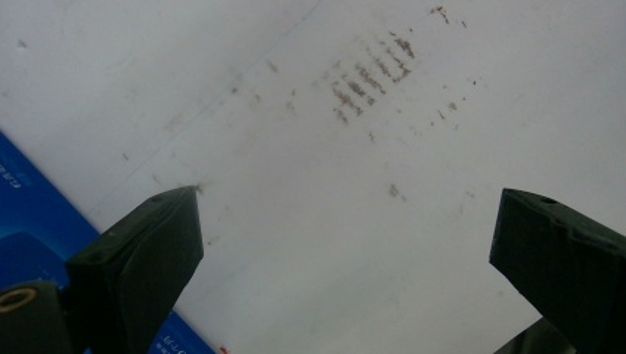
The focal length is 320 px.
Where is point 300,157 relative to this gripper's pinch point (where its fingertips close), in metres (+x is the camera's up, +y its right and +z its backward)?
(0.022, -0.019, -0.123)

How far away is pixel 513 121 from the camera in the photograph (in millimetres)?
237

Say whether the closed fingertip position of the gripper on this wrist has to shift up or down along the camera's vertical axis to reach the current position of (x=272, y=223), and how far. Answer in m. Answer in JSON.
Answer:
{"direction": "down", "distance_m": 0.027}

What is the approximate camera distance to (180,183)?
0.778 feet

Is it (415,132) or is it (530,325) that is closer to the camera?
(415,132)

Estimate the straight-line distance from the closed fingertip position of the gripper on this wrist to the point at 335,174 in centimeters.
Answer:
12.6

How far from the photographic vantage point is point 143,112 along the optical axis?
230 mm

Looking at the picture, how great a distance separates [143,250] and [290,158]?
172 mm

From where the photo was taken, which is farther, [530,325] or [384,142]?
[530,325]

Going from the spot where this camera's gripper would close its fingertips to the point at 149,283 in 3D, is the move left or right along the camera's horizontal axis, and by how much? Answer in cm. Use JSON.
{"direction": "left", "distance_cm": 4.5}

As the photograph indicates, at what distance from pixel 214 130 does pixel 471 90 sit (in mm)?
190

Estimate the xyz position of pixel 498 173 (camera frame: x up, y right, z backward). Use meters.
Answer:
(0.003, 0.140, -0.242)

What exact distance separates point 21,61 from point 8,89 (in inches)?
0.88

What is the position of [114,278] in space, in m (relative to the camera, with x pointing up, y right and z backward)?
(-0.019, -0.037, -0.059)

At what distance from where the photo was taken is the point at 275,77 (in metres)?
0.228

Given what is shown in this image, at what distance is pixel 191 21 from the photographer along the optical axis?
0.222 meters

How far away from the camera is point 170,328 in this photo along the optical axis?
0.233m

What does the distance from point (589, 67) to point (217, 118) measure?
0.896ft

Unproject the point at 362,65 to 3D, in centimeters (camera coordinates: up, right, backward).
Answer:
(8.0, 3.5, -22.9)

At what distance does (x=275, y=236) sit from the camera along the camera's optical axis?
0.244 metres

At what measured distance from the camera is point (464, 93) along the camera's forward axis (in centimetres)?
23.3

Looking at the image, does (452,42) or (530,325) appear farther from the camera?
(530,325)

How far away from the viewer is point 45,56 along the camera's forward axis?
0.733ft

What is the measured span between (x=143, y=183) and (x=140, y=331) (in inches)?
7.62

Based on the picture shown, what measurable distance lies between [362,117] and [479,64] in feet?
0.304
